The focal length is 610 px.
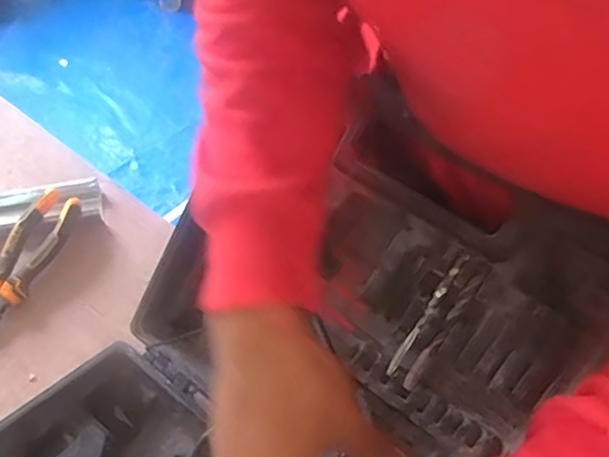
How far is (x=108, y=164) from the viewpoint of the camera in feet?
5.856

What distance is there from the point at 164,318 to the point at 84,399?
0.326ft

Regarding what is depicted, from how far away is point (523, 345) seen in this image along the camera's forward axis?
0.457m

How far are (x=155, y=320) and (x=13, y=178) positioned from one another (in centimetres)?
32.7

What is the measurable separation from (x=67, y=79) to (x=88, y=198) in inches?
58.37

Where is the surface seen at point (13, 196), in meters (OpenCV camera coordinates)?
(-0.350, -0.038, 0.726)

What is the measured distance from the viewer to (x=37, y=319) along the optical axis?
63.8cm

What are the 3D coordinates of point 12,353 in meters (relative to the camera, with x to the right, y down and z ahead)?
(-0.298, 0.127, 0.613)

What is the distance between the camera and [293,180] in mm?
323

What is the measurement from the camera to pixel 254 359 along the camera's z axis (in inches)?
11.53

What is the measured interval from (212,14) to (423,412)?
34.1cm

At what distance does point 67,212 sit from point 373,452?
47.2cm

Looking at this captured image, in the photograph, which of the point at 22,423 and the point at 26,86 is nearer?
the point at 22,423

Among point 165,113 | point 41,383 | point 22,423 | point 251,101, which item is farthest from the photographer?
point 165,113

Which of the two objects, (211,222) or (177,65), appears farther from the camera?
(177,65)

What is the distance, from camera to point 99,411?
543 millimetres

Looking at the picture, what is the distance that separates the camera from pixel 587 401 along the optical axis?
11.62 inches

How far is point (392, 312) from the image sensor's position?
502 mm

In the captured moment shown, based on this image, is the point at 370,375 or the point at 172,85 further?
the point at 172,85

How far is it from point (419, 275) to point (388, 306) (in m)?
0.037

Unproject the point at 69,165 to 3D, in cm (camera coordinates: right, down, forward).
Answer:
(-29.8, -7.9, 76.3)

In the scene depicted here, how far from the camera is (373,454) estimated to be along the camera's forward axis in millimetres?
331

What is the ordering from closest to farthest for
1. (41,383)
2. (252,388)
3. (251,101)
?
(252,388) → (251,101) → (41,383)
